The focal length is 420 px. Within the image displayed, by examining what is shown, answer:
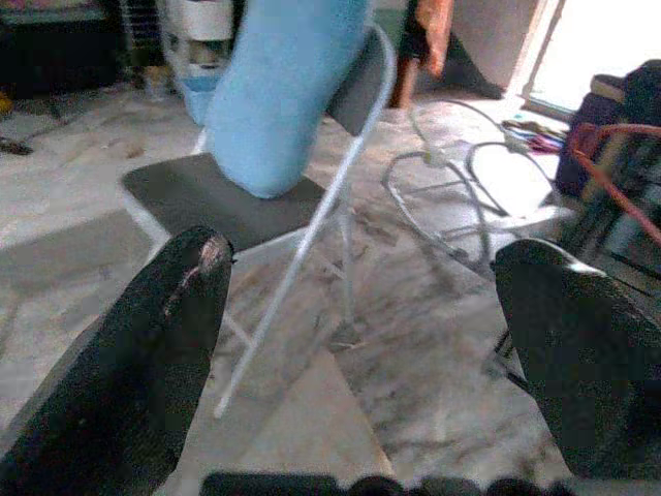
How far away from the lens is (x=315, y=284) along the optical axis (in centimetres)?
122.9

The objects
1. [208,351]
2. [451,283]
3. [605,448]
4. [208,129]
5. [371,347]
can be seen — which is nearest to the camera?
[605,448]

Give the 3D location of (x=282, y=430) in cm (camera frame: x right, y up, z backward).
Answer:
(-10.2, -39.7, -90.3)

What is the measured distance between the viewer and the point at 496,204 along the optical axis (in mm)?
1615

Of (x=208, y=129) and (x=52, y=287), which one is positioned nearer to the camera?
(x=208, y=129)

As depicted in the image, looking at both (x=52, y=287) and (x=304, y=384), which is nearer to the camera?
(x=304, y=384)

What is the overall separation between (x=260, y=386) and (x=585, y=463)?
3.170ft

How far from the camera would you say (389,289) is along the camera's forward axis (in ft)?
4.086

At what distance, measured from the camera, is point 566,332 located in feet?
0.248

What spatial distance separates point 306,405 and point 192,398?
3.059 ft

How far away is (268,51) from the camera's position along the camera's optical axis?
0.799m

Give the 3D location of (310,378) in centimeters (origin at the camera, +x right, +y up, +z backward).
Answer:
(-4.7, -31.7, -99.9)

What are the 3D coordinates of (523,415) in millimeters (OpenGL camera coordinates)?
(447, -396, -974)

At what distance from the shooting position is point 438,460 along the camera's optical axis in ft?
2.909

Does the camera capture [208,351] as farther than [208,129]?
No

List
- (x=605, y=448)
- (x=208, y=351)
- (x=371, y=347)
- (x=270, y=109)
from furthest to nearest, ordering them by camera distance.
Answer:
1. (x=371, y=347)
2. (x=270, y=109)
3. (x=208, y=351)
4. (x=605, y=448)

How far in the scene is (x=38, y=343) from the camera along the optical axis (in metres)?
0.997

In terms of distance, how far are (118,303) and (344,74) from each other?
2.425 ft

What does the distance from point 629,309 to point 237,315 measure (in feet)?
3.630

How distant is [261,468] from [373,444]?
0.776ft

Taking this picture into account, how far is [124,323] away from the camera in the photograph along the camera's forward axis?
0.212ft

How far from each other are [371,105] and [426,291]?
677 mm

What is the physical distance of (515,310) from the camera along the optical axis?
3.84 inches
